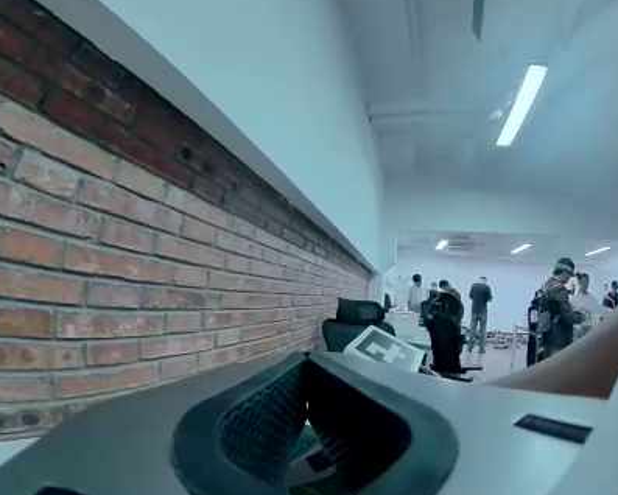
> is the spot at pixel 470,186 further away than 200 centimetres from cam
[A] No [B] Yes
B
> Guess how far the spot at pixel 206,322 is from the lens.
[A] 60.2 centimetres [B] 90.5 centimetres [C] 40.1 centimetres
A
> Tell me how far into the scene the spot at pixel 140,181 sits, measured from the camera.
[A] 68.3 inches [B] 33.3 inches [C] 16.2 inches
C
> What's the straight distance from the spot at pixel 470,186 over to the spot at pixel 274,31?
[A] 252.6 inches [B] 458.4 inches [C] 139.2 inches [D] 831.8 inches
C
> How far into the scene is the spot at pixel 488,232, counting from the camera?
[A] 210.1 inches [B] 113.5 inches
B
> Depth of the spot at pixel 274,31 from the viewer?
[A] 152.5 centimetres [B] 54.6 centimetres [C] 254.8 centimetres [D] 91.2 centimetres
B
